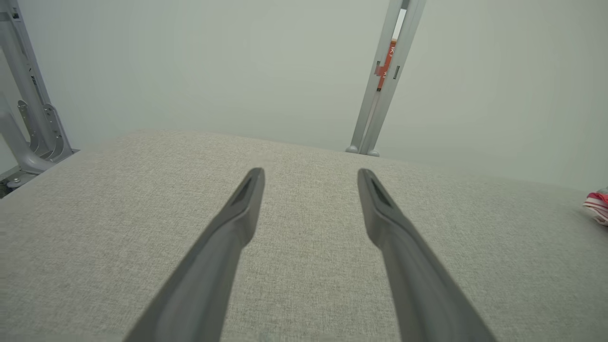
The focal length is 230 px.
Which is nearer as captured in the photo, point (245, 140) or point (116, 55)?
point (245, 140)

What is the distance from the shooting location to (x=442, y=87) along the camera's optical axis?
2.103ft

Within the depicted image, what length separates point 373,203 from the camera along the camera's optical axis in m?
0.084

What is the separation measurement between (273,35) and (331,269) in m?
0.589

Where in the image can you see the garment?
[595, 206]

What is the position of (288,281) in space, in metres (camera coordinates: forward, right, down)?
(0.200, -0.014, 0.103)

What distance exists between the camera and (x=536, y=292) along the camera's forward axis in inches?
8.71

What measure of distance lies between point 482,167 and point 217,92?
0.896 metres

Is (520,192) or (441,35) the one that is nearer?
(520,192)

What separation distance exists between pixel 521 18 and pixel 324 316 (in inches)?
31.64

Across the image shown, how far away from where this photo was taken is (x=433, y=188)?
1.177ft

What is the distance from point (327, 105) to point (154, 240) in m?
0.577

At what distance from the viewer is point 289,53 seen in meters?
0.622

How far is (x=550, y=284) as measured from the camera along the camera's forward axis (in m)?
0.231

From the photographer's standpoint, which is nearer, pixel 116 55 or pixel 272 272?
pixel 272 272

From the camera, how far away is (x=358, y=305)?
0.191 m

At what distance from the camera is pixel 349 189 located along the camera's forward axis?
323 millimetres

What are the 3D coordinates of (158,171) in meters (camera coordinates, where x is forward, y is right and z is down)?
(0.304, -0.193, 0.011)
